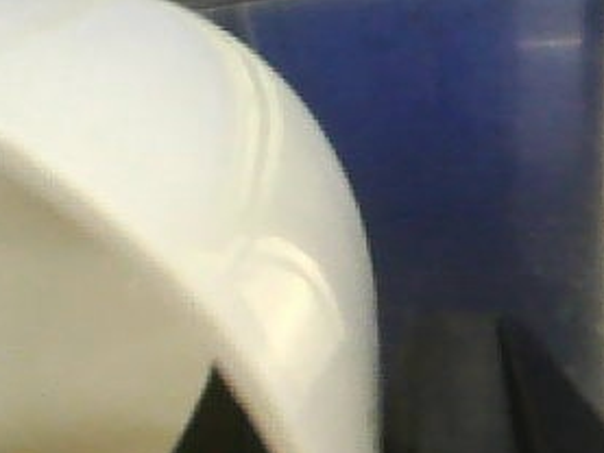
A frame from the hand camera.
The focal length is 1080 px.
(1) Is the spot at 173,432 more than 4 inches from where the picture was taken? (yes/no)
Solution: yes
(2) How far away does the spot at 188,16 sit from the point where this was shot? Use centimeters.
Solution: Around 13.1 centimeters.
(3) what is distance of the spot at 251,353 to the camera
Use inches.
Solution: 3.2 inches.
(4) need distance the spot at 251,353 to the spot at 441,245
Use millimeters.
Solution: The distance is about 357 millimeters.
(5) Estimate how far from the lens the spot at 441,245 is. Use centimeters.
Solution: 43.4 centimeters, roughly.
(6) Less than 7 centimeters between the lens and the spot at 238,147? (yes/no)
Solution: no
